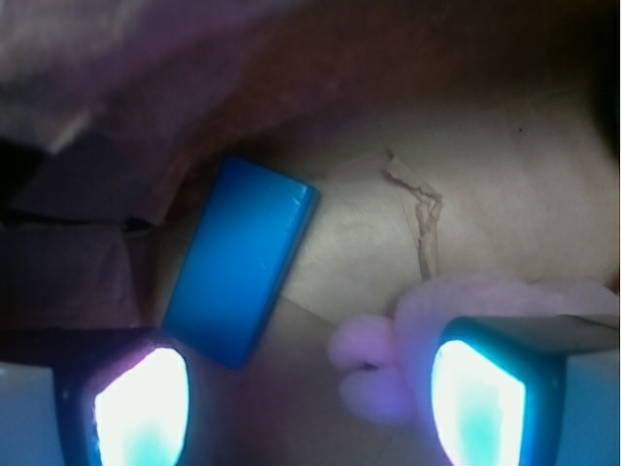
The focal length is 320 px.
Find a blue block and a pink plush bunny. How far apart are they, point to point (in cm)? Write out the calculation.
Blue block: pixel (242, 258), depth ≈ 10.5 cm
Pink plush bunny: pixel (417, 324), depth ≈ 8.7 cm
Offset in the image plane ≈ 5.4 cm
Depth offset = 10.5 − 8.7 = 1.8 cm
Straight-line distance = √(offset in the image plane² + depth offset²) = √(5.4² + 1.8²) = 5.7 cm
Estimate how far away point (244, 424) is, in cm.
11.9
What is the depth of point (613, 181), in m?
0.093
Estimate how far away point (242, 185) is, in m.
0.105
